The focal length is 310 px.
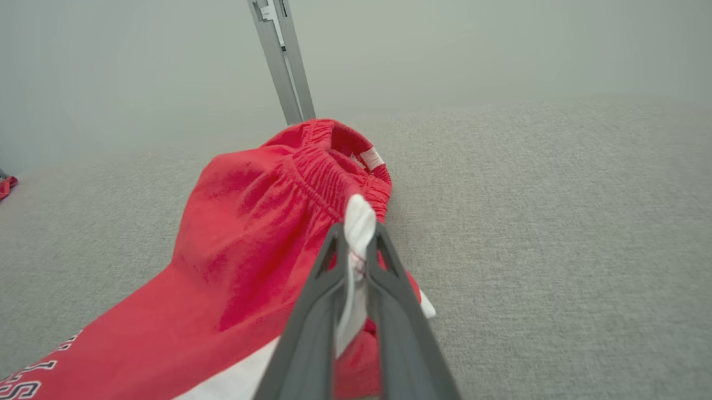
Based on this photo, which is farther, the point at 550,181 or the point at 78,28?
the point at 78,28

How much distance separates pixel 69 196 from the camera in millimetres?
366

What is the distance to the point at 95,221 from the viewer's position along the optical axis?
1.004 feet

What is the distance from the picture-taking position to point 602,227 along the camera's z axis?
21.1cm

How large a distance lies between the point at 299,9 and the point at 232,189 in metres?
0.59

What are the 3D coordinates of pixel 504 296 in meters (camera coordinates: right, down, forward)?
(0.085, 0.056, 0.182)

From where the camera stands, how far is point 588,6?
23.07 inches

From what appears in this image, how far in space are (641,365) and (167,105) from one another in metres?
0.92

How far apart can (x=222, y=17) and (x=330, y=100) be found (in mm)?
278

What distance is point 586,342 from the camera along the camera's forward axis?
0.16 m

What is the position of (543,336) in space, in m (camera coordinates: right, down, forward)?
(0.097, 0.071, 0.162)

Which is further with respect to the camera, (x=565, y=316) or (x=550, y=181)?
(x=550, y=181)

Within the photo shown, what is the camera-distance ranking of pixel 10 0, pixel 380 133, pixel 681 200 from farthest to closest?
pixel 10 0 > pixel 380 133 > pixel 681 200

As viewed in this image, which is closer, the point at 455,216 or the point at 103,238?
the point at 455,216

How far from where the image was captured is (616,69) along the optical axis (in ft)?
2.13

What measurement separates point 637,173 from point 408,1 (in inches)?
20.34

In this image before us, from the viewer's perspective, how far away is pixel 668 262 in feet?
0.60

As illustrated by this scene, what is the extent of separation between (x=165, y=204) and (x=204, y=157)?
9.7 cm

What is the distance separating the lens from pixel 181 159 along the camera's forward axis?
0.40 meters

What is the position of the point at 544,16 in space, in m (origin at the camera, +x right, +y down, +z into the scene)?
(0.357, -0.348, 0.601)

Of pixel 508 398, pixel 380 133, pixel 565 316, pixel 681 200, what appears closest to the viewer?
pixel 508 398

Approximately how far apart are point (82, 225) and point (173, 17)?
545mm

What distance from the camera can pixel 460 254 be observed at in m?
0.21
